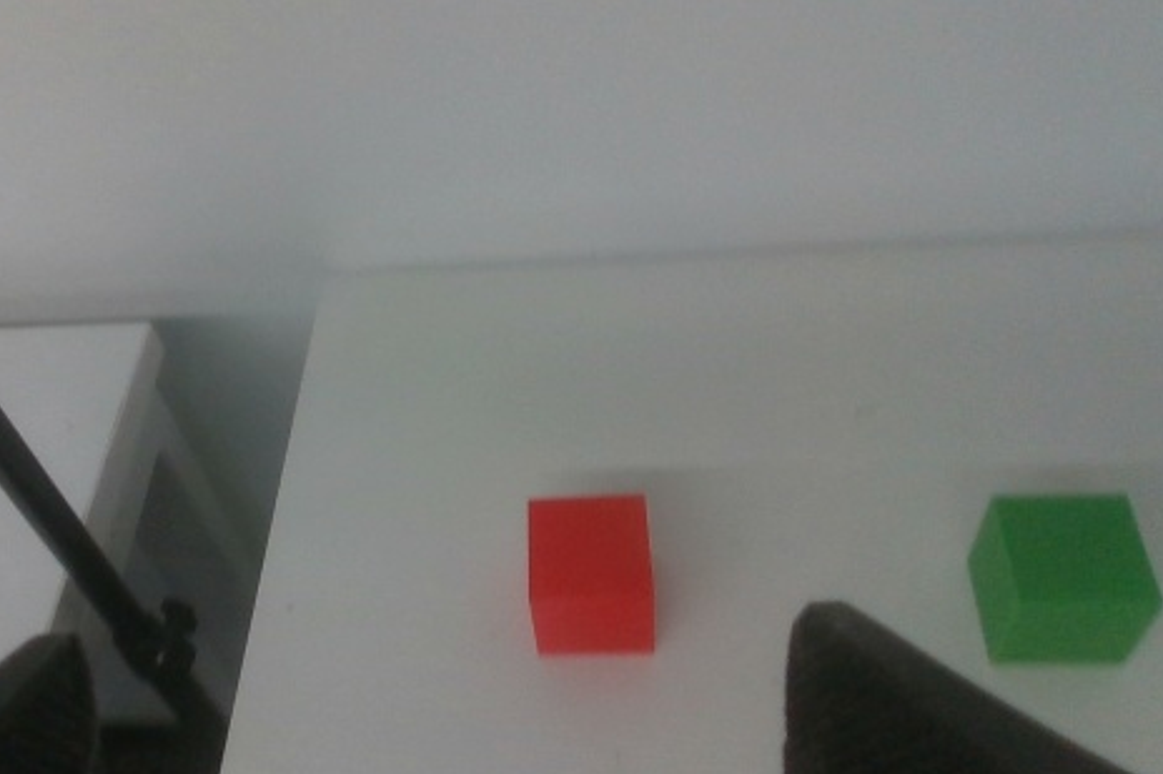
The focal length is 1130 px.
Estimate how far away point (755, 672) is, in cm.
46.4
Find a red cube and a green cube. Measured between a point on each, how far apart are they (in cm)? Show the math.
Red cube: at (592, 584), depth ≈ 44.8 cm
Green cube: at (1063, 582), depth ≈ 41.8 cm
Gap in the image plane ≈ 16.8 cm
Depth gap = 44.8 − 41.8 = 3.0 cm
Straight-line distance = √(gap in the image plane² + depth gap²) = √(16.8² + 3.0²) = 17.1 cm
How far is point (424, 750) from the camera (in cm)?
47.1
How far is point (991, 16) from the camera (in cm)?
52.7
